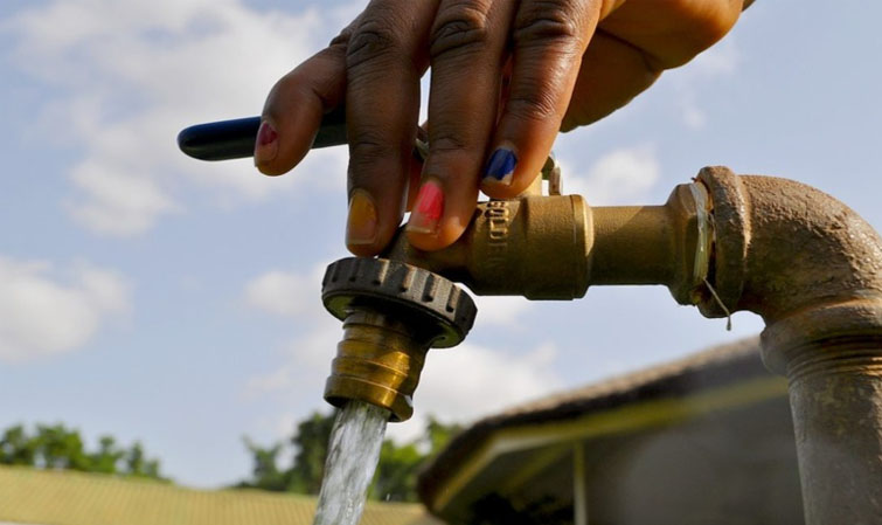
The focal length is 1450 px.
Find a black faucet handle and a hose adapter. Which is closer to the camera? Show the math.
Black faucet handle: pixel (247, 136), depth ~ 44.6 cm
Hose adapter: pixel (389, 329), depth ~ 37.4 cm
Compare the depths: 37.4 < 44.6
Closer: hose adapter
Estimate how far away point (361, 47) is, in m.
0.414
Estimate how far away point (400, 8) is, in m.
0.416
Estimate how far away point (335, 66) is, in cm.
43.5
